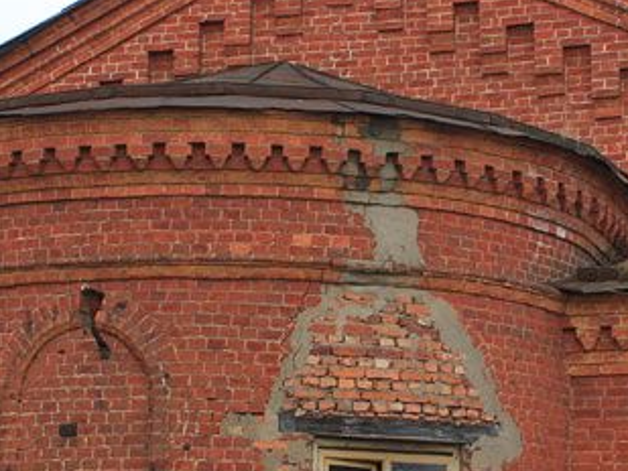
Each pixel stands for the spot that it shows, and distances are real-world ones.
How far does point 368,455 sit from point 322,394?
540 mm

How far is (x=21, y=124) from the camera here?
12794 millimetres

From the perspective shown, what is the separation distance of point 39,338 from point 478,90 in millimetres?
5438

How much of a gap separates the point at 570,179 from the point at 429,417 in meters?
2.15

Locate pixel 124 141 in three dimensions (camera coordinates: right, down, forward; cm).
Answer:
(-122, -61, 1264)

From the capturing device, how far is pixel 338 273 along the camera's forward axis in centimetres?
1264

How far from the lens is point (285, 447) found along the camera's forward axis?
12263mm

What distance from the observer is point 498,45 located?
16537mm

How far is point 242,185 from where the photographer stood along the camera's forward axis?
12.6 m

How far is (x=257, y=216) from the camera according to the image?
41.4 ft

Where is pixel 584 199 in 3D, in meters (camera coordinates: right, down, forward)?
(1.92, -0.25, 13.83)

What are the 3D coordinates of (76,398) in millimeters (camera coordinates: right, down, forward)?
(-1515, 1041, 12352)

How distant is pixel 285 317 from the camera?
12486mm

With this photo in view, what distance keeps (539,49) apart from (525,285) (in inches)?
144

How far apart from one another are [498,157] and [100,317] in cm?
291

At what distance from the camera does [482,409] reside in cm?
1285

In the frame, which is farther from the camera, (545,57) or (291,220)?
(545,57)

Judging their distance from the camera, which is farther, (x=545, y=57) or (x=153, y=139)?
(x=545, y=57)

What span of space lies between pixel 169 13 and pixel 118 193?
498 cm

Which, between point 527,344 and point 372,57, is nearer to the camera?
point 527,344

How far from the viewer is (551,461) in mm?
13326
